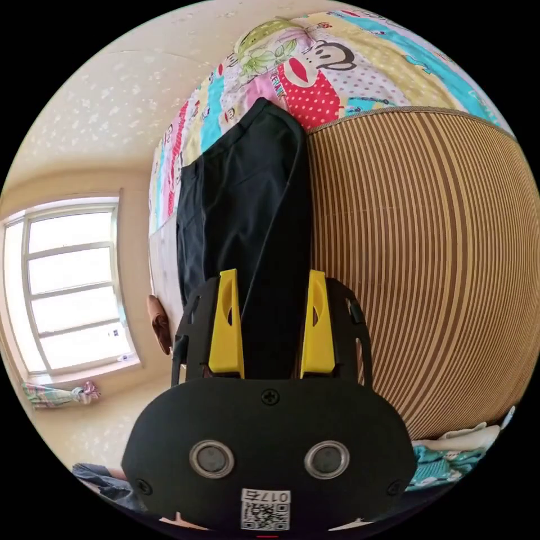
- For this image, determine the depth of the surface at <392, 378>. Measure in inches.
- around 5.7 in
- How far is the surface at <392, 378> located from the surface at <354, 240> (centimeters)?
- around 18.6 cm
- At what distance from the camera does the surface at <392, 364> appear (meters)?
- around 0.146 m
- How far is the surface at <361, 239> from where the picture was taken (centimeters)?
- around 16.1 cm
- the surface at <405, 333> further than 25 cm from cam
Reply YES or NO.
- NO
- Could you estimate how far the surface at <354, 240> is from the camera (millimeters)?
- around 165 mm
